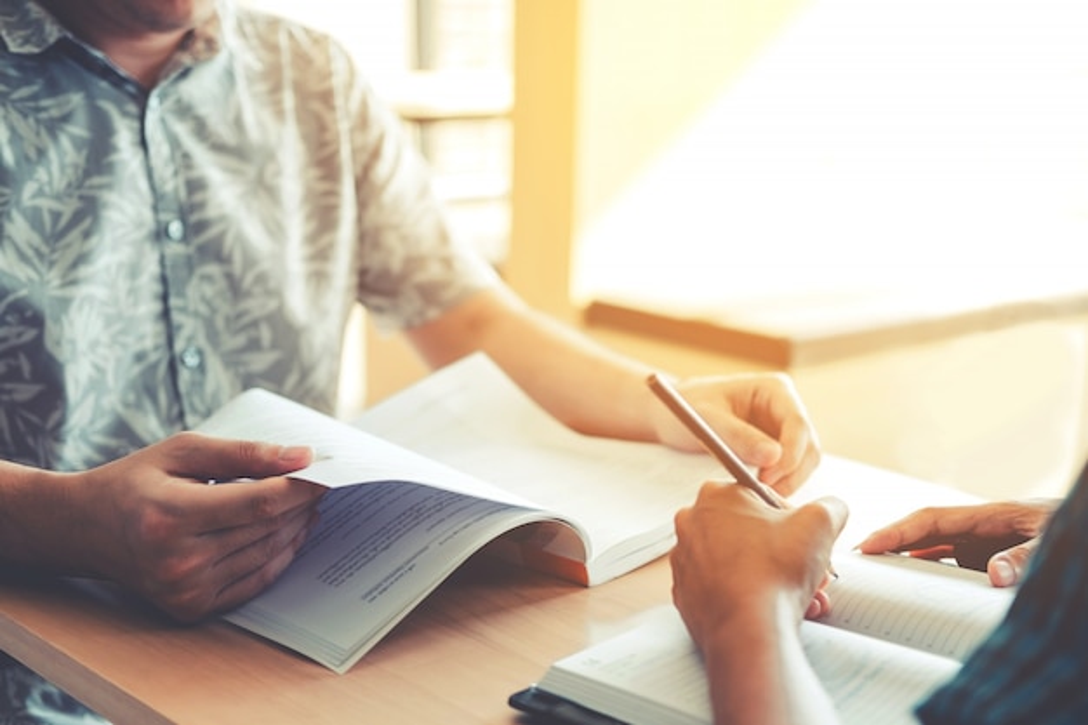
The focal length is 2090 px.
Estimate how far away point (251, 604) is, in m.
1.119
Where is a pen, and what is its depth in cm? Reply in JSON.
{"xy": [715, 444], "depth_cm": 110.9}
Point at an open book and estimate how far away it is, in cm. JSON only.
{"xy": [449, 501], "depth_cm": 114.3}
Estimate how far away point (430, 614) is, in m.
1.122
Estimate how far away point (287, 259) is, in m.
1.496
